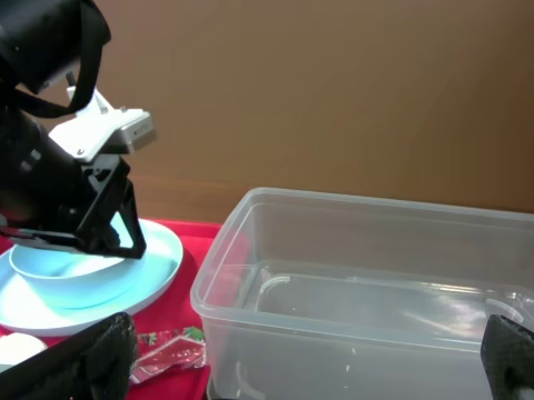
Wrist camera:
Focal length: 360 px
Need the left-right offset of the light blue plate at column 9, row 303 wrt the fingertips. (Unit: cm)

27.9 centimeters to the left

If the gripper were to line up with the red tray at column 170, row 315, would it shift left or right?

Left

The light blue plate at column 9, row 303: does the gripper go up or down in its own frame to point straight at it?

Down

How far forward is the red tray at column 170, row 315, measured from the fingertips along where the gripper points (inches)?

7.5 inches

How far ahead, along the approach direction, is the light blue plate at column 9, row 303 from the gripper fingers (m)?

0.187 meters

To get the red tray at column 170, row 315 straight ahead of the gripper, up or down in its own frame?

Down

